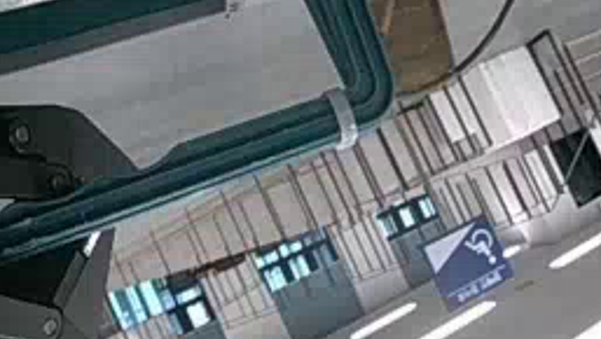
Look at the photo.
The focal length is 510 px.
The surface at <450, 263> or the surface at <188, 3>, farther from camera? the surface at <450, 263>
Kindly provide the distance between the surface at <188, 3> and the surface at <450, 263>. approximately 11.2 feet
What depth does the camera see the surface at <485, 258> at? approximately 12.2 feet
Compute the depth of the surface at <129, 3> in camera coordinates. approximately 1.9 feet
